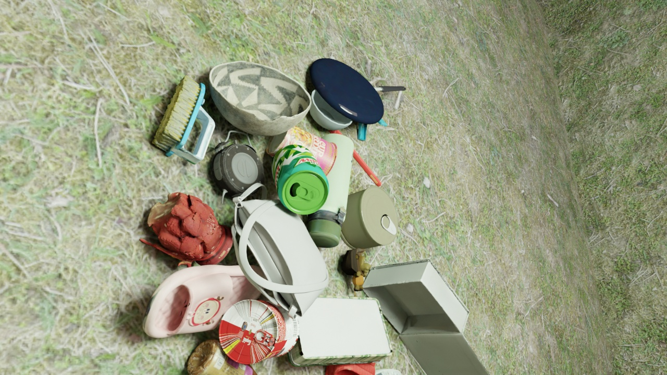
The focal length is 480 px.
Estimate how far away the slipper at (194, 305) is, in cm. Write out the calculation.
Edge pixels: (147, 310), (259, 292)
Real span parallel to the image plane ≈ 16.2 cm
Span in pixels = √((259 - 147)² + (310 - 292)²) = 113 px
Depth = focal length · real span / span in pixels = 480 · 16.2 / 113 = 68.8 cm
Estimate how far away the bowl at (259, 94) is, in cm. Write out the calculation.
Edge pixels: (211, 97), (310, 97)
Real span parallel to the image plane ≈ 17.5 cm
Span in pixels = 310 - 211 = 99 px
Depth = focal length · real span / span in pixels = 480 · 17.5 / 99 = 84.8 cm
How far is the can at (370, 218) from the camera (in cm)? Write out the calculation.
Edge pixels: (370, 187), (369, 248)
Real span parallel to the image plane ≈ 13.0 cm
Span in pixels = √((370 - 369)² + (248 - 187)²) = 61 px
Depth = focal length · real span / span in pixels = 480 · 13.0 / 61 = 102.3 cm
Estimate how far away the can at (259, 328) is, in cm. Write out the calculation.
Edge pixels: (218, 331), (299, 331)
Real span parallel to the image plane ≈ 11.9 cm
Span in pixels = 299 - 218 = 81 px
Depth = focal length · real span / span in pixels = 480 · 11.9 / 81 = 70.5 cm
